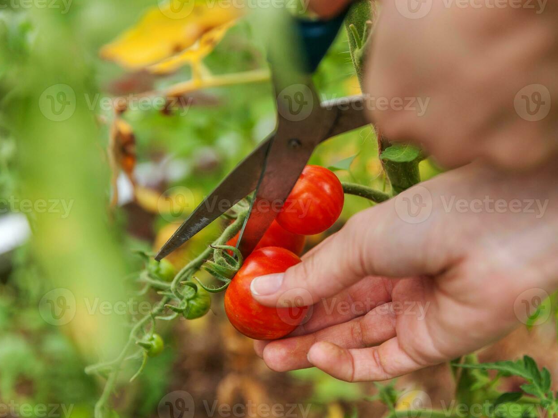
### Width across the red ripe tomato at x=252, y=309, please.
A: 7.2 cm
B: 1.7 cm
C: 14.9 cm
D: 3.5 cm
D

### Quick check: width of the second red tomato at x=312, y=202?
3.0 cm.

### Depth estimate for the second red tomato at x=312, y=202, please.
A: 30.0 cm
B: 11.5 cm
C: 7.1 cm
D: 18.5 cm
A

### Along the viewing direction, how far away is the scissors at x=281, y=144?
A: 17.8 cm
B: 28.1 cm
B

### Quick check: how far is the red ripe tomato at x=252, y=309 from the scissors at x=281, y=144?
A: 7.2 cm
B: 14.9 cm
C: 3.5 cm
A

